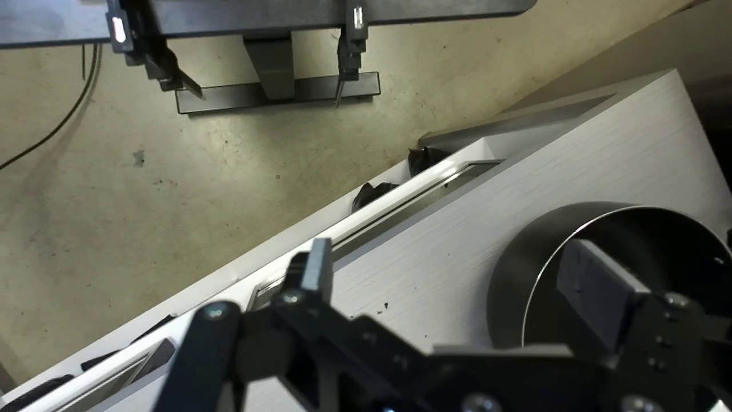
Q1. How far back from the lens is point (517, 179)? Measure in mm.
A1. ~501 mm

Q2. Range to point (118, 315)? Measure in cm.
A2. ~140.4 cm

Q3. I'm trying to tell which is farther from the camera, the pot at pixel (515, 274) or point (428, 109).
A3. point (428, 109)

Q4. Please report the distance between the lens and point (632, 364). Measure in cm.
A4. ~8.5 cm

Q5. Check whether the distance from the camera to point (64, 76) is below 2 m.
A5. yes

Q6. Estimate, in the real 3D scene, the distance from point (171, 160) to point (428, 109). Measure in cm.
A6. ~88.6 cm

